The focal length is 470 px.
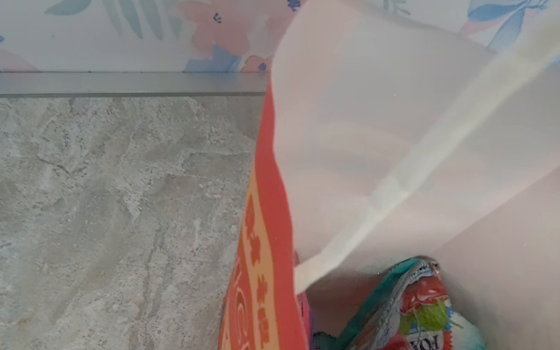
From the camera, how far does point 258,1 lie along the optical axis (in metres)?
0.44

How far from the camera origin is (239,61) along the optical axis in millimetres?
487

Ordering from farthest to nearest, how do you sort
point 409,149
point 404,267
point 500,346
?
point 404,267 → point 500,346 → point 409,149

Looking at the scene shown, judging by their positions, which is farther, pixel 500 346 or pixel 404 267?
pixel 404 267

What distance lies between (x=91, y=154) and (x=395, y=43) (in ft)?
1.10

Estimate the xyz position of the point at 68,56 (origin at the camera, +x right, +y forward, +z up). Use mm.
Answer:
(-184, 455, 93)

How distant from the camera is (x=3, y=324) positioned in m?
0.34

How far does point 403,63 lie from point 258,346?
8.1cm

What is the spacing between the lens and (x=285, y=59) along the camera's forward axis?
0.13 m

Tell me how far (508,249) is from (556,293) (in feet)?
0.10

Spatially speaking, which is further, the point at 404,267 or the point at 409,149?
the point at 404,267

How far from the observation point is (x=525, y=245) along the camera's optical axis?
0.22 meters

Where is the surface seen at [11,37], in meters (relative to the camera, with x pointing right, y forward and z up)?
(-0.220, 0.433, 0.101)

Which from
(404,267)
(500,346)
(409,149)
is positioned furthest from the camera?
(404,267)

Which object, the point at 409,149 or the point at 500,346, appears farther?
the point at 500,346

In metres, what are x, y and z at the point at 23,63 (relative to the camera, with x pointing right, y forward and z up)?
(-0.222, 0.454, 0.086)

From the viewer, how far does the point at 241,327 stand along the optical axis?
0.13 meters

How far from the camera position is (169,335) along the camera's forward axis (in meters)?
0.34

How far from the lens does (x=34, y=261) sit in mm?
361

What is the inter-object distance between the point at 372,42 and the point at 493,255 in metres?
0.15

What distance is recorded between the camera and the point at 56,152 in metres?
0.41

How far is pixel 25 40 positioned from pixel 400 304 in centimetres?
37.3

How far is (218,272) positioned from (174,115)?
0.14 meters
